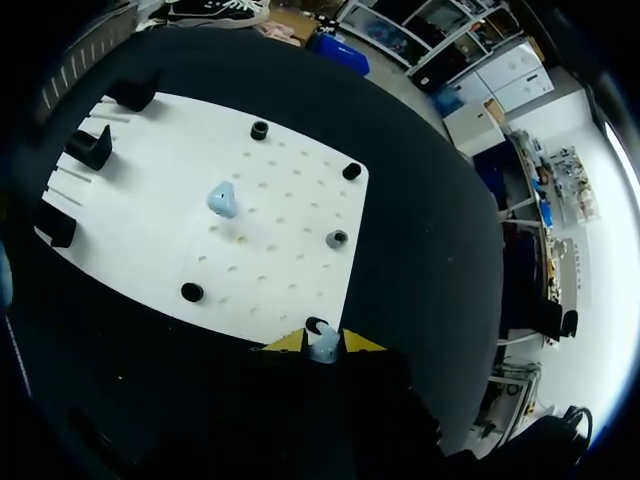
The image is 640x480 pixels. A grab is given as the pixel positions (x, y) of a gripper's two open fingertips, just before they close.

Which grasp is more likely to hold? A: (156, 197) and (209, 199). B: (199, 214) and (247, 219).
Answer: B

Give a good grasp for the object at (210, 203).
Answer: [[195, 209], [253, 214]]

